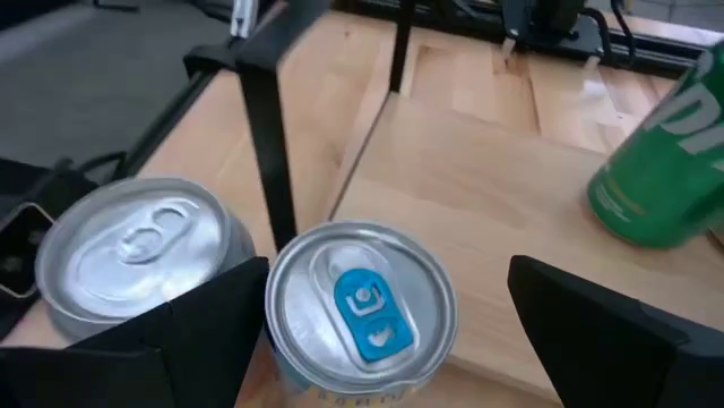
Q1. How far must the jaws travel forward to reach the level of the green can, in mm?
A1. 96 mm ahead.

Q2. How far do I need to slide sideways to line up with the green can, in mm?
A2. Around 153 mm right.

